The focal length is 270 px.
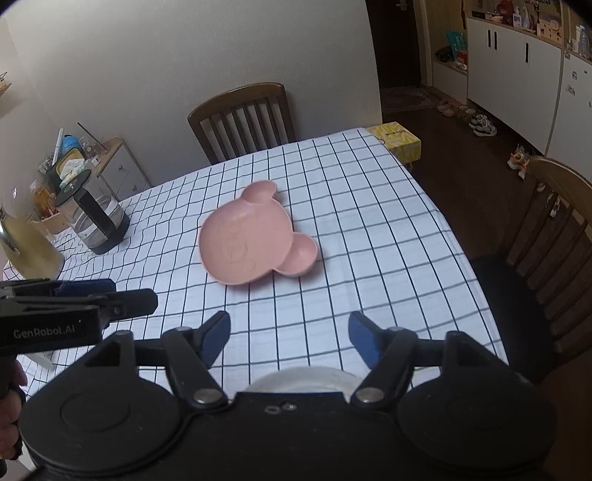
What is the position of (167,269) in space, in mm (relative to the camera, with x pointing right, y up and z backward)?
(-222, -32, -465)

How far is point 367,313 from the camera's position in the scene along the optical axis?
1.081 ft

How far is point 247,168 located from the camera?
609 mm

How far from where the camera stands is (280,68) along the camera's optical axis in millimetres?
987

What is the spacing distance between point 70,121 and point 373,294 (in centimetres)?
151.9

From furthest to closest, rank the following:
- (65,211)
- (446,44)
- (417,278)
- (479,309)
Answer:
(446,44)
(65,211)
(417,278)
(479,309)

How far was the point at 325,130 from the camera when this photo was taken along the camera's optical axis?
48.78 inches

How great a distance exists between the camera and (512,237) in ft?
1.906

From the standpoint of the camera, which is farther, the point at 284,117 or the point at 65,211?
the point at 284,117

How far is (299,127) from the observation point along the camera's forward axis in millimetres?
1213

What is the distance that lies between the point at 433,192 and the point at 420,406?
1.603 metres

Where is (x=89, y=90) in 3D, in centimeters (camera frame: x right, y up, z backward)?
(-93.3, 75.2, -85.4)

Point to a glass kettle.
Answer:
(96, 218)

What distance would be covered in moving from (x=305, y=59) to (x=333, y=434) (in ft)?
4.120

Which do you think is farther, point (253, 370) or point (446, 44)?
point (446, 44)

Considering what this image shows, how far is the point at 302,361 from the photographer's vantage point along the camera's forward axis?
0.311m

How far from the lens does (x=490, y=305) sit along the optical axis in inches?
21.91

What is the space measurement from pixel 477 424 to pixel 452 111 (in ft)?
8.636
